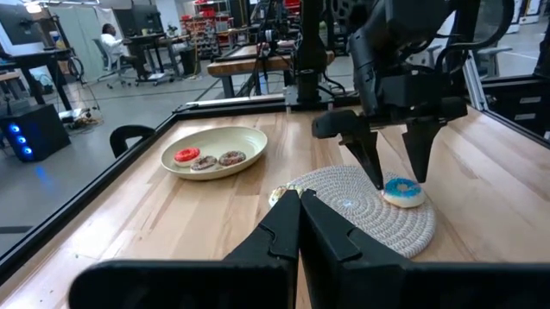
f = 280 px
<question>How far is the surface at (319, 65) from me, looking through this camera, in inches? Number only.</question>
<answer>27.0</answer>
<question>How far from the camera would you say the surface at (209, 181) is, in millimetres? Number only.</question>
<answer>476</answer>
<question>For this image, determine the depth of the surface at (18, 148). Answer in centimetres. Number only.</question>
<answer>285.8</answer>
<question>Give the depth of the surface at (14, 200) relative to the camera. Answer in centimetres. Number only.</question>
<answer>222.7</answer>
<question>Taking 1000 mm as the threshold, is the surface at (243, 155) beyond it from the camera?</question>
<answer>No.</answer>
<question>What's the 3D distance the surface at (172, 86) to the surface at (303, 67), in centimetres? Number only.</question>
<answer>453.9</answer>
